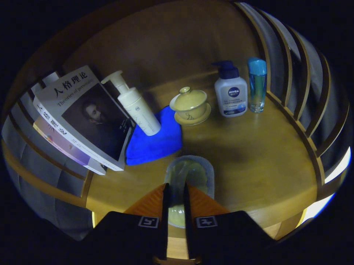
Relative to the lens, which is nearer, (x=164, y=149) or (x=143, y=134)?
(x=164, y=149)

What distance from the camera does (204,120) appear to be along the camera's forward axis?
0.875 ft

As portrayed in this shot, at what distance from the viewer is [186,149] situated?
235mm

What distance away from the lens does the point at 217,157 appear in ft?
0.66

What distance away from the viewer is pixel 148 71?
0.25 meters

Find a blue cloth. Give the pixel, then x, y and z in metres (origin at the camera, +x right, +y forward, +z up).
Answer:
(157, 143), at (-0.040, 0.240, -0.026)

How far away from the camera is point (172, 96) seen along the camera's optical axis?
0.31 m

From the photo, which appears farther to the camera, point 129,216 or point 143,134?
point 143,134

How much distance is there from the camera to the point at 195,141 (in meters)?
0.24

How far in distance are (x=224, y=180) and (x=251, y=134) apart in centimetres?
11.4

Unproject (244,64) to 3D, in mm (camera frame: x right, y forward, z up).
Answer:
(162, 212, 192)

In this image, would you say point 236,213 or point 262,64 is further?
point 262,64

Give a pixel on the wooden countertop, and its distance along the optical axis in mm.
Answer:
(256,162), 164 mm

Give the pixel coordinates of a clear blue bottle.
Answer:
(257, 86)

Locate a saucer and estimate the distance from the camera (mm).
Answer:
(193,122), 259 mm

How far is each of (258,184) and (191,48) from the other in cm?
32.2

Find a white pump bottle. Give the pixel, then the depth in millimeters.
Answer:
[136, 106], 217 millimeters

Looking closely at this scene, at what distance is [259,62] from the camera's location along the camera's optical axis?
133 mm

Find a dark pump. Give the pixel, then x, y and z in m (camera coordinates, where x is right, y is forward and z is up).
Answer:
(228,72), at (0.088, 0.169, 0.119)

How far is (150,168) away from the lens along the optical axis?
232 millimetres

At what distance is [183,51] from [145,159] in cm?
28.3

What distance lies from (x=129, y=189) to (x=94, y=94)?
25.0 centimetres

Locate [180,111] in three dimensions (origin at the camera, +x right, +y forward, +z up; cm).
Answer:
(0.6, 24.2, 4.8)
